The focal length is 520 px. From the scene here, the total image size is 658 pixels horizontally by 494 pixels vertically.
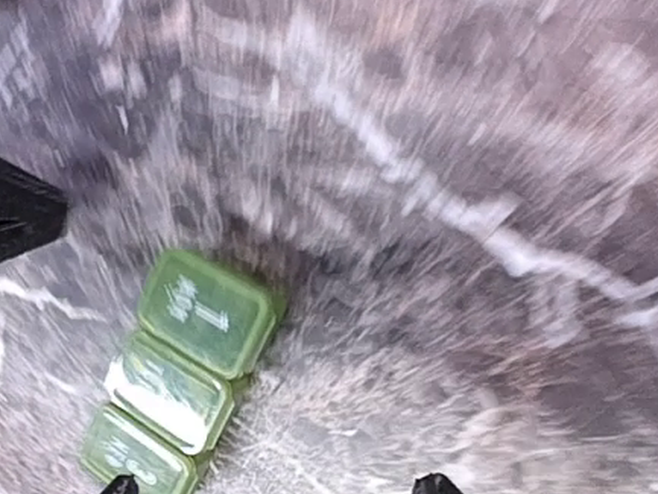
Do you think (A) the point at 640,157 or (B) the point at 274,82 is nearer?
(A) the point at 640,157

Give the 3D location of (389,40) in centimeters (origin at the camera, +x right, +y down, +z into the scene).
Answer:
(2.1, -6.9, 16.6)

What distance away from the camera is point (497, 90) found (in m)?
0.157

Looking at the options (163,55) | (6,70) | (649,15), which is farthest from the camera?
(6,70)

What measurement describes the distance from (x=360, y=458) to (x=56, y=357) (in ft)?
0.419

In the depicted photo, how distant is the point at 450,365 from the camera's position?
0.515 ft

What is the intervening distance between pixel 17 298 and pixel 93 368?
5.1 cm

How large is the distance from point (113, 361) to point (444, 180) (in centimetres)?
13.7

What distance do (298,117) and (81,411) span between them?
143 millimetres

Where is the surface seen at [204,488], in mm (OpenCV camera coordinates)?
(-44, 89, 173)

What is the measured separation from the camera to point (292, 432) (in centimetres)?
16.7

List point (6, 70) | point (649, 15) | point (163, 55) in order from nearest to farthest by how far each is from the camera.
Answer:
point (649, 15) → point (163, 55) → point (6, 70)

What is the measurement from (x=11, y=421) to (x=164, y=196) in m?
0.130

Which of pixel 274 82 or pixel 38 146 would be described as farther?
pixel 38 146

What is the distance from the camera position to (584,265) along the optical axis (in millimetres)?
149

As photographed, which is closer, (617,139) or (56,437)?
(617,139)

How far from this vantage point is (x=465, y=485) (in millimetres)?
153

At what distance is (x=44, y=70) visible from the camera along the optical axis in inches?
7.87

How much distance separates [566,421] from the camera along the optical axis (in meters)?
0.148

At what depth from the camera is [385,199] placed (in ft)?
0.538

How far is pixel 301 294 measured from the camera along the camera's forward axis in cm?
16.9

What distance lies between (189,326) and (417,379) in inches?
2.85

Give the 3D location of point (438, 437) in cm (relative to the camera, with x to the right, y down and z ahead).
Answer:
(3.6, 6.0, 15.7)
